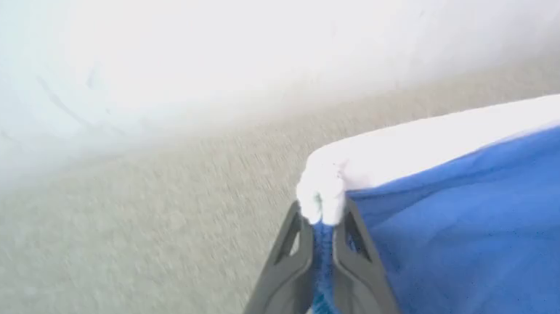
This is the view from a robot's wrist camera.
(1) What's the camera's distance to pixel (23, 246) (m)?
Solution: 0.218 m.
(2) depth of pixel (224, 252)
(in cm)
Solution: It's about 19.8 cm away.
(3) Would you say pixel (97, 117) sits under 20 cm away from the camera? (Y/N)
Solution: N.
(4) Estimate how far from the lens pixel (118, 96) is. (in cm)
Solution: I'd estimate 36.6 cm.
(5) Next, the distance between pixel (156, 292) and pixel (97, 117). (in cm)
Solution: Roughly 24.7 cm in a straight line.
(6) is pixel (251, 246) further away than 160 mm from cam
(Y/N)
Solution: Y.
